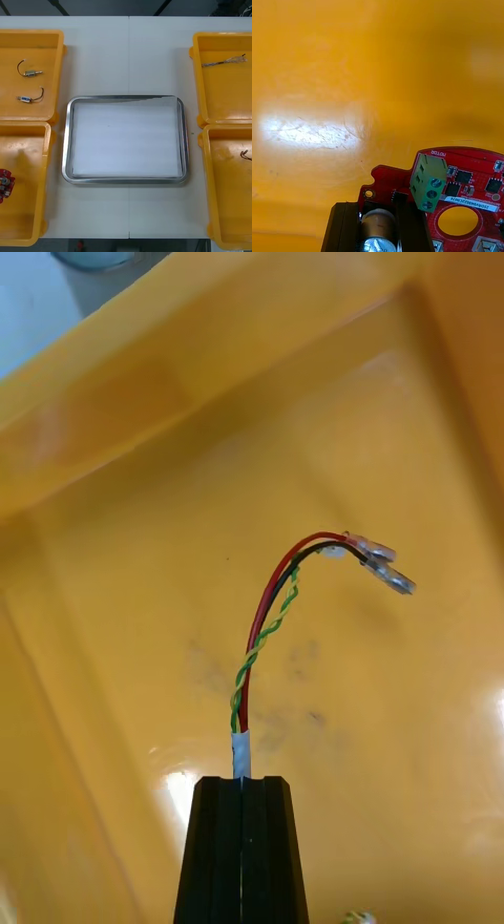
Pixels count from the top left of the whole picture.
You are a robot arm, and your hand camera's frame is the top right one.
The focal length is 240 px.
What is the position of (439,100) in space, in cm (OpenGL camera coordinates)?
(3.8, 1.6, -14.9)

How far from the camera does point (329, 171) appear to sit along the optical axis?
0.606 feet

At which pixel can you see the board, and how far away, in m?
(480, 190), 0.110 m

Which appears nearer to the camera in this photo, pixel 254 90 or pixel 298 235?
pixel 254 90

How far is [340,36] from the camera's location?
128mm

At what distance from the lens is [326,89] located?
146 millimetres

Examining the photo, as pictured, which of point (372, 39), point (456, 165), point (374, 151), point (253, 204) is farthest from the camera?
point (253, 204)

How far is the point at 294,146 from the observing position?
6.80 inches

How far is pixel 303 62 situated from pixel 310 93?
0.81 inches

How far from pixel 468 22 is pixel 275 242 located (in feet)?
0.765

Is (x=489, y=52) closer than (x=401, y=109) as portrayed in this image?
Yes

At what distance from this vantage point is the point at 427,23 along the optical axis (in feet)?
0.402

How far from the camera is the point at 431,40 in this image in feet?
0.418

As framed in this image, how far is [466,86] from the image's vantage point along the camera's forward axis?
0.143 m

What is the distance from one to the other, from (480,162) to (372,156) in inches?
3.35

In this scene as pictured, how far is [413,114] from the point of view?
0.155 metres

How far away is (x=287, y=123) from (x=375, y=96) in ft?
0.204

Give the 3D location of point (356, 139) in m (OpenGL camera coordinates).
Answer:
(-0.014, -0.009, -0.167)
